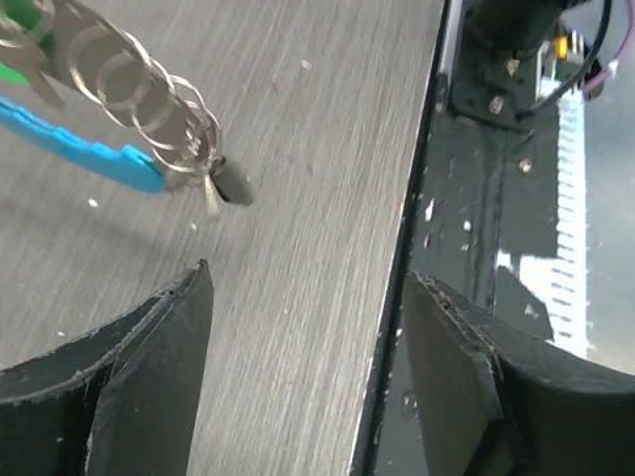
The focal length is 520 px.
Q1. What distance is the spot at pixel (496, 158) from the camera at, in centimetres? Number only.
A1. 38.6

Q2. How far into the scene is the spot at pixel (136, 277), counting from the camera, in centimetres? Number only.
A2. 30.0

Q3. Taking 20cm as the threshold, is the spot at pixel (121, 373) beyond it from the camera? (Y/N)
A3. N

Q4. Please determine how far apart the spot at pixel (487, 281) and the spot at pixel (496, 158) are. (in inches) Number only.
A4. 4.0

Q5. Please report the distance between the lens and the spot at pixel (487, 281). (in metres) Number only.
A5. 0.343

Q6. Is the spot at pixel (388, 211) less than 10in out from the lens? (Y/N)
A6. N

